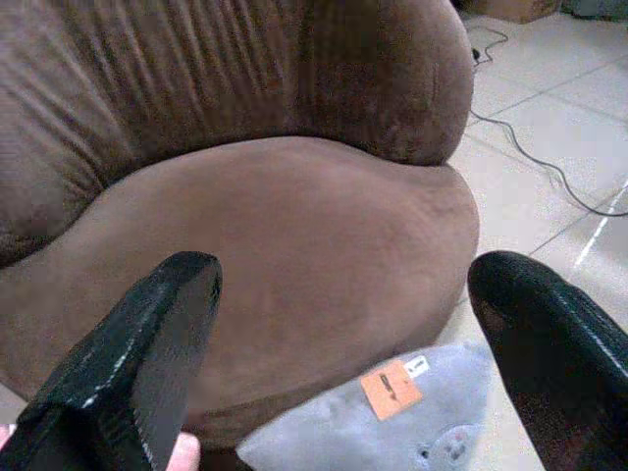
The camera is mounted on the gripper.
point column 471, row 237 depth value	25 inches
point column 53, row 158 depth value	25 inches
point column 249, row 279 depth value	21 inches
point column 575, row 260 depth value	43 inches
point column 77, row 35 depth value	26 inches
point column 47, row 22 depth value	25 inches
